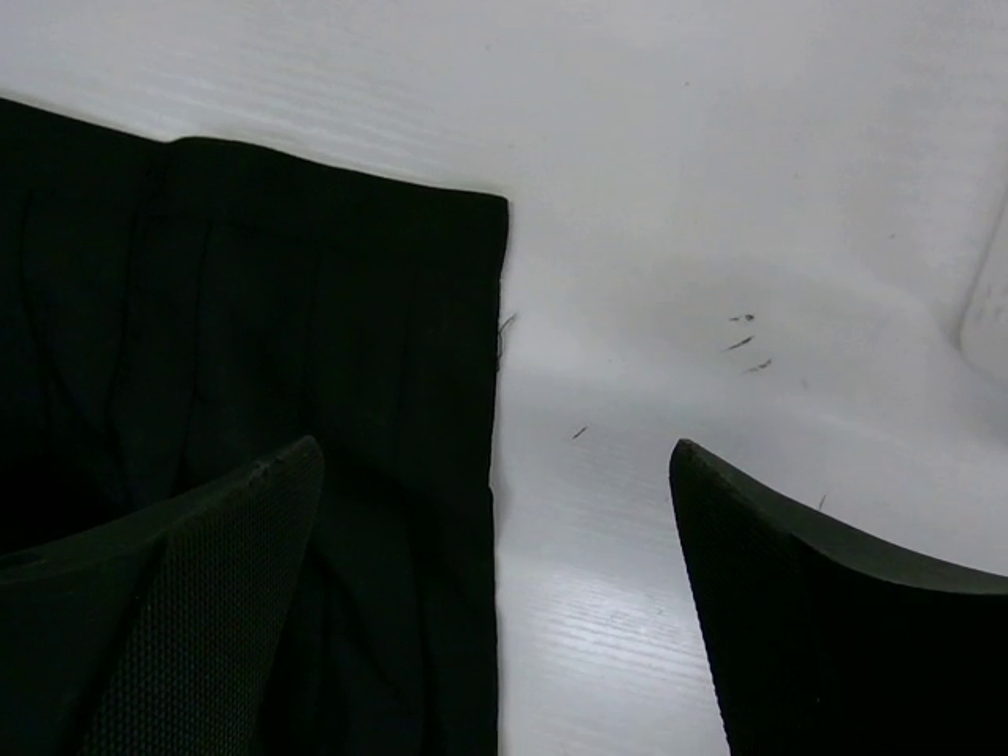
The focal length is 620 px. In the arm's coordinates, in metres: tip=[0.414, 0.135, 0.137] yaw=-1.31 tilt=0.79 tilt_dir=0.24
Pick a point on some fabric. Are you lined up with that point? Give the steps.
Fabric: pixel (214, 300)
Going straight down, the gripper lands at: (501, 394)
Offset right in the picture ≈ -0.116 m
Offset up in the picture ≈ 0.039 m
Picture right, in the arm's axes = (cos(yaw), sin(yaw)) = (cos(-1.31), sin(-1.31)) = (0.258, -0.966)
Picture up, in the arm's axes = (-sin(yaw), cos(yaw)) = (0.966, 0.258)
Move = offset right × picture right + offset up × picture up = -0.116 × (0.258, -0.966) + 0.039 × (0.966, 0.258) = (0.008, 0.122) m
Target = tip + move = (0.414, 0.135) + (0.008, 0.122) = (0.422, 0.257) m
Length of the move = √(0.008² + 0.122²) = 0.122 m
Lined up (within 0.02 m)? 0.122 ≥ 0.02, so no
